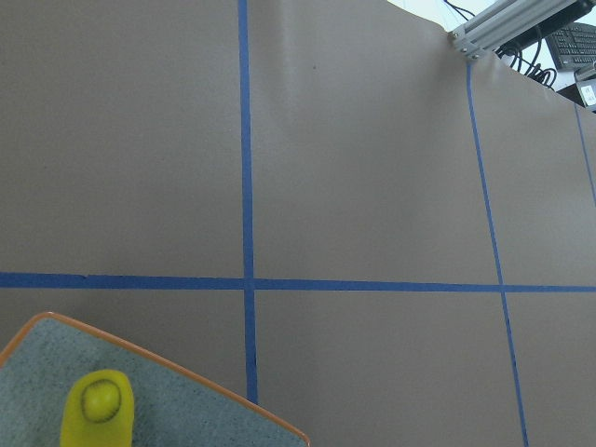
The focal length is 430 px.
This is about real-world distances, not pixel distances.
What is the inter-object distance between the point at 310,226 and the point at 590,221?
0.682 metres

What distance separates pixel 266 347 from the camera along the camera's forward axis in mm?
386

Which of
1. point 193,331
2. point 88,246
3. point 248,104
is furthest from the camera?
point 248,104

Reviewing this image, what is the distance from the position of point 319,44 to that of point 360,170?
159 mm

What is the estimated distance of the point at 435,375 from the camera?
0.498 m

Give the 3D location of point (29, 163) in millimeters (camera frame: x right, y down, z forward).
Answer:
(-194, -45, 311)

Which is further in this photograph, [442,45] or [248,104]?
[442,45]

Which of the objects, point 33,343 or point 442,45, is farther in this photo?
point 442,45

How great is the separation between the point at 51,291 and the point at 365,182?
33.7cm

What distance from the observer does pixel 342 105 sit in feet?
1.676

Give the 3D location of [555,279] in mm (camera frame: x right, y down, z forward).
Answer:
(421, 90, 706)

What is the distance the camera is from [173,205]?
366 mm

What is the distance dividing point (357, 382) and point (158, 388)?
222 millimetres

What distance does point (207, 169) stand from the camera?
391 millimetres

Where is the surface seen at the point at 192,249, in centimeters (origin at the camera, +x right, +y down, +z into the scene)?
(-9.0, 2.0, 36.7)

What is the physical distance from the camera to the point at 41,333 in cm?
24.6

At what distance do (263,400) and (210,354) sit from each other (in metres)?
0.064

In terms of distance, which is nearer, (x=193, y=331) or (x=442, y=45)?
(x=193, y=331)

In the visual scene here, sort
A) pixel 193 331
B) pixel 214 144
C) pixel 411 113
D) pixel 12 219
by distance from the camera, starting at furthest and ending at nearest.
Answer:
1. pixel 411 113
2. pixel 214 144
3. pixel 193 331
4. pixel 12 219

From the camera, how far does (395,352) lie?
0.472 m

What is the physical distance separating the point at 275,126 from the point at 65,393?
0.992ft

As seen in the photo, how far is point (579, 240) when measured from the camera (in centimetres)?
79.0

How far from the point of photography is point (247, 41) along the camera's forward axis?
1.478 feet
